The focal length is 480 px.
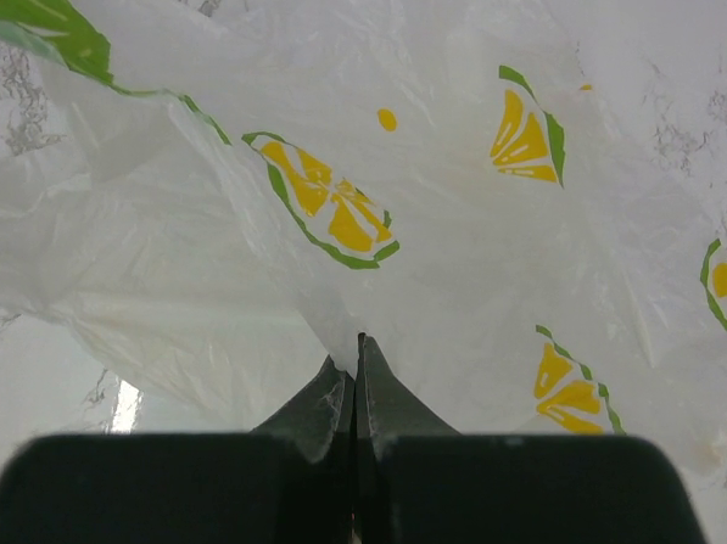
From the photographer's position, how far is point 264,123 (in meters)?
0.298

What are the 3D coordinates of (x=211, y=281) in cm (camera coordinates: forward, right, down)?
(28.8, -9.2, 0.6)

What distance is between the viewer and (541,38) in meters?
0.313

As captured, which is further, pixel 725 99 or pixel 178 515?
pixel 725 99

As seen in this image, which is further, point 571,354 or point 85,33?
point 571,354

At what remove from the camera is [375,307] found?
29.6 centimetres

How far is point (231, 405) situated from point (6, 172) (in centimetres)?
18.7

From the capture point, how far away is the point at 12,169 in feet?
0.888

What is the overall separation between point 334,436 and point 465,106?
27.9 centimetres

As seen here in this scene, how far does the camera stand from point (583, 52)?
1.048 feet

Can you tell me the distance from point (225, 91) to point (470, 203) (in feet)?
0.557

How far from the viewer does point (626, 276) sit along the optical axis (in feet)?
1.086

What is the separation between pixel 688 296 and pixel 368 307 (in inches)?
9.15

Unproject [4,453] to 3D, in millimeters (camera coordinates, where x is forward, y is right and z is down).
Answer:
(269, -207, 105)

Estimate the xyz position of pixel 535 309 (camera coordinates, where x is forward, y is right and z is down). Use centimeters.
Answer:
(31.9, 11.5, 2.5)

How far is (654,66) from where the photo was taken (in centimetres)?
32.7

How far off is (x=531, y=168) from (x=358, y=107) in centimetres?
12.1

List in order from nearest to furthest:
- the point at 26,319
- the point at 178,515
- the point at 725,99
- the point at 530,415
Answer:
the point at 178,515 < the point at 26,319 < the point at 530,415 < the point at 725,99

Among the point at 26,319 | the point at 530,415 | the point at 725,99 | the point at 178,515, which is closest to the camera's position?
the point at 178,515

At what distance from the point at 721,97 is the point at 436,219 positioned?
224mm

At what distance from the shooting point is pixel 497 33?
1.012 ft

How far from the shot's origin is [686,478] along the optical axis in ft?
1.078

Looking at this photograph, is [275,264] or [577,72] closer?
[275,264]
